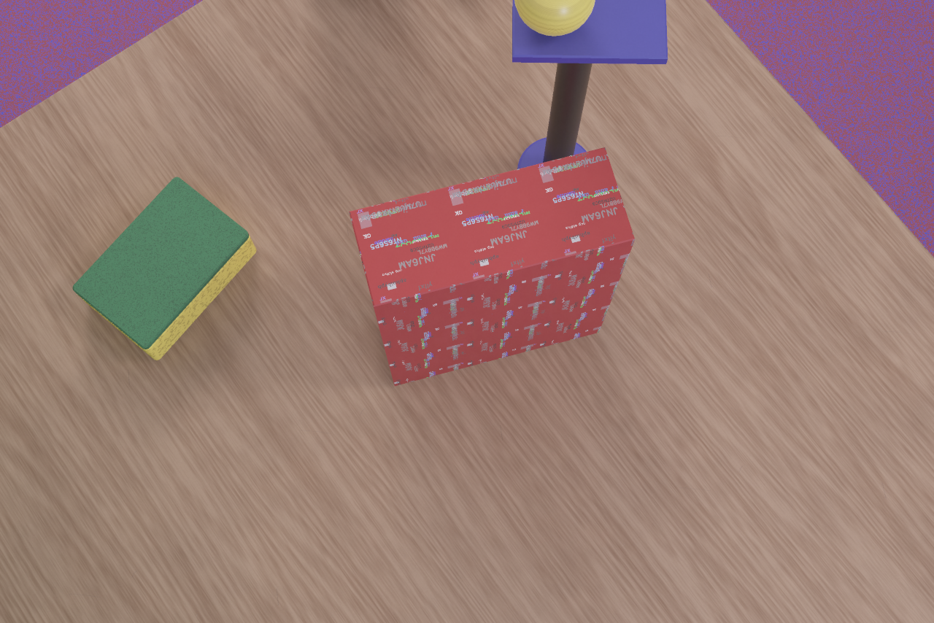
how much further is the sponge at (166,268) than the box at (494,264) from the cam
I need it in centimeters. Number only. -> 17.6
How much distance separates the camera from the surface at (287,305), in centimeters? Number only. -> 91.3
Give an estimate of the distance between the box at (494,264) and the sponge at (166,268). I need it in centimeters. Number only. -> 29.0
Tell me how far it is between the surface at (111,326) and the surface at (287,305). I need it in centimeters. Number only. -> 13.0
i need the depth for the surface at (209,214)
I need it in centimeters. Number only. -> 89.1
what is distance of the surface at (550,581) to the camera
I need it in centimeters. Number only. -> 85.7
how far the surface at (550,581) from the surface at (767,483)
I need it in centimeters. Number only. -> 16.9
